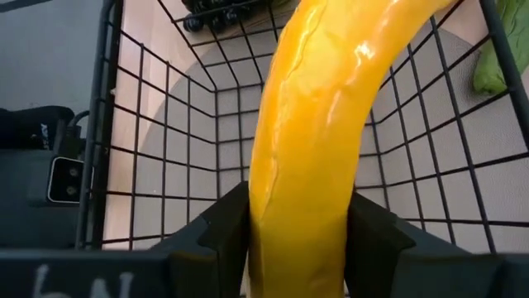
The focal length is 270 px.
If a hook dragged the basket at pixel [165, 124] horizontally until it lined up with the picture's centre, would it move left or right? right
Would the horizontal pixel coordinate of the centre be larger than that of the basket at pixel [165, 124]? yes
